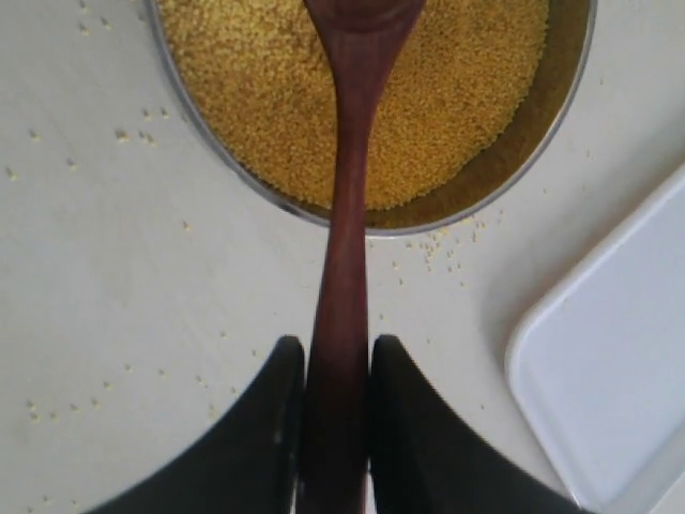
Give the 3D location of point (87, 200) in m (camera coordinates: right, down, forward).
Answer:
(-0.086, -0.012, 0.181)

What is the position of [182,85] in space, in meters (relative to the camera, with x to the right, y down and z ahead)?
(-0.037, -0.035, 0.125)

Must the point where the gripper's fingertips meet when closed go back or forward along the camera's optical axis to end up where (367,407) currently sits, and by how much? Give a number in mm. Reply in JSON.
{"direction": "back", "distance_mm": 19}

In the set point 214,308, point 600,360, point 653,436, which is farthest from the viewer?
point 653,436

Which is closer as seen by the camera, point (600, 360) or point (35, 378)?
point (35, 378)

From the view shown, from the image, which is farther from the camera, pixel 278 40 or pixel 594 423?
pixel 594 423

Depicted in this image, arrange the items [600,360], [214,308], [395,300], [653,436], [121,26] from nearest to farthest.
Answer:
[121,26], [214,308], [395,300], [600,360], [653,436]

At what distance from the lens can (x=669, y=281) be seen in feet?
1.06

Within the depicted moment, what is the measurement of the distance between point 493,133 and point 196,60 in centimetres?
10.5

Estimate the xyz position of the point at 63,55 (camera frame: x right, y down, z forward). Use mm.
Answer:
(-88, -57, 170)

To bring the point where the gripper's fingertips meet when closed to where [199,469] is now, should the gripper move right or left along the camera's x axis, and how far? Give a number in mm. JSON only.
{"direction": "left", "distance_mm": 17}

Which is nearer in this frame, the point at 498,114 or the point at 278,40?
the point at 278,40

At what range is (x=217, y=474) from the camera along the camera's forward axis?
2.62 inches

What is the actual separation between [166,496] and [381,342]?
2.32 inches

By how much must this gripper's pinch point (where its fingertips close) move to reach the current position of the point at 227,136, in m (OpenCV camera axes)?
(-0.032, -0.060, 0.031)

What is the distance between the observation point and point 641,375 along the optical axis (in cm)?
32.8

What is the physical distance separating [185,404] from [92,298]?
2.22 inches

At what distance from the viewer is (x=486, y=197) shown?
17.1 centimetres

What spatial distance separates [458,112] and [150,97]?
0.351 feet

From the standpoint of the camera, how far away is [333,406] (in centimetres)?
9.7

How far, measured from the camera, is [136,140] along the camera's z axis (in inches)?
7.23

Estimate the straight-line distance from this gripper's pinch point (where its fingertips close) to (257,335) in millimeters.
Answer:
104

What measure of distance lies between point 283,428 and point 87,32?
150 millimetres

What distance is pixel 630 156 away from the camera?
290 mm

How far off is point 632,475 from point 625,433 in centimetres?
3.7

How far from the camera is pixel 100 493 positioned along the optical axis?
20.3 centimetres

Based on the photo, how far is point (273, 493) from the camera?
0.206 feet
